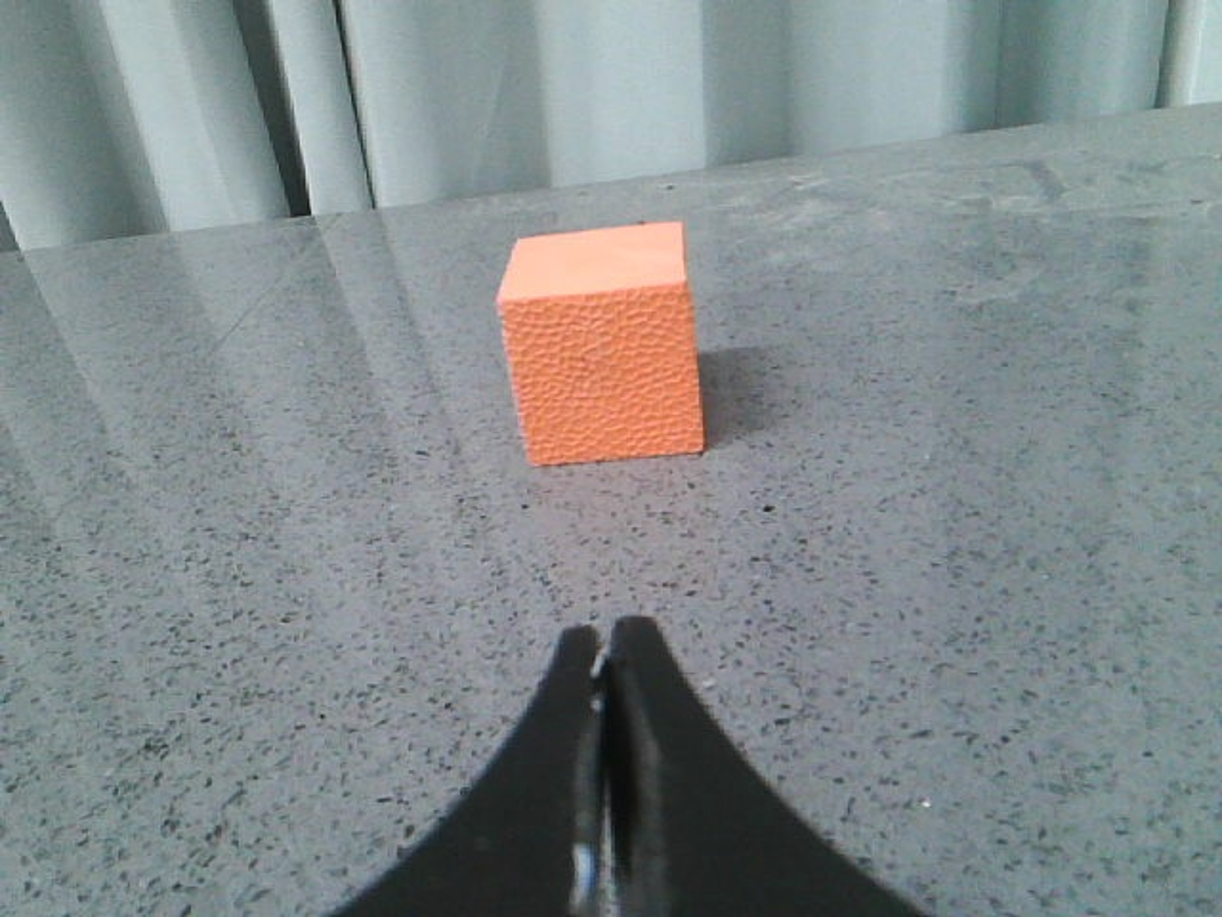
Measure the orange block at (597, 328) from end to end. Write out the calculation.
Real size ≈ 8.1 cm
Opposite edges: (588, 230), (609, 459)
Size in the image = sqrt((609 - 588)^2 + (459 - 230)^2) = 230 px
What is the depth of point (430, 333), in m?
0.435
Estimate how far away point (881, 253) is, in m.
0.451
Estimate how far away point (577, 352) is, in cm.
29.1
